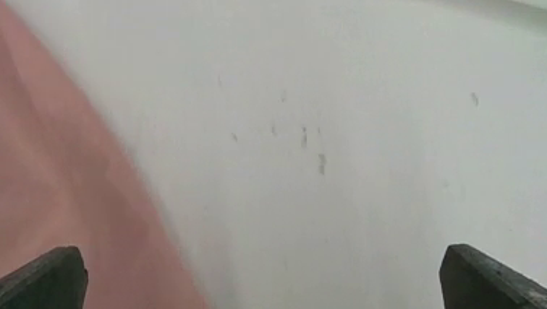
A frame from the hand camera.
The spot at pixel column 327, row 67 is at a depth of 32.2 cm.
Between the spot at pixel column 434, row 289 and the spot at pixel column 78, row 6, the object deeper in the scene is the spot at pixel column 78, row 6.
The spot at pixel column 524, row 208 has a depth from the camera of 29.5 cm.
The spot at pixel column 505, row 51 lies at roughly 33.6 cm from the camera.
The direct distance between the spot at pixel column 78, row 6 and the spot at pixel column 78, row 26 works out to 1.3 cm.
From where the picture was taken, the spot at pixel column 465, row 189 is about 29.8 cm away.
